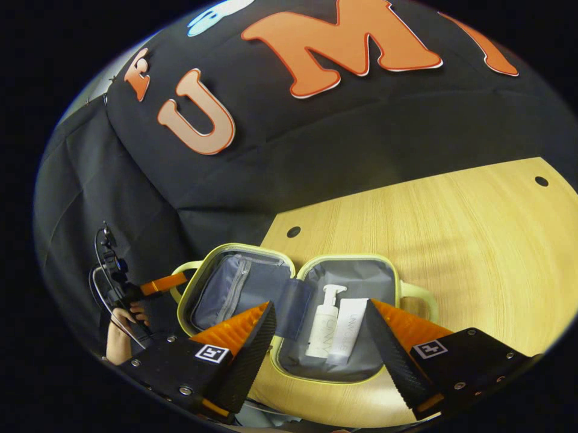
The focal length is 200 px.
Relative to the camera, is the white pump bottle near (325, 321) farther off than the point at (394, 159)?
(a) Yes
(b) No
(b) No
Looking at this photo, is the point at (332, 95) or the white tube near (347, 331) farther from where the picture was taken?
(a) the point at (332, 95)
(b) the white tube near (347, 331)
(a) the point at (332, 95)
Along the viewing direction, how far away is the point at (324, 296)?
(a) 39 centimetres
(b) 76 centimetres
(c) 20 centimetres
(a) 39 centimetres
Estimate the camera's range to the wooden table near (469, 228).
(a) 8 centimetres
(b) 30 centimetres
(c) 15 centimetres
(b) 30 centimetres
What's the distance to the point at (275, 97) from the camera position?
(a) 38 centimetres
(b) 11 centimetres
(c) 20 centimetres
(a) 38 centimetres
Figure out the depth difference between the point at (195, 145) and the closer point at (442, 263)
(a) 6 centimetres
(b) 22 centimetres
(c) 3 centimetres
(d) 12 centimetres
(b) 22 centimetres
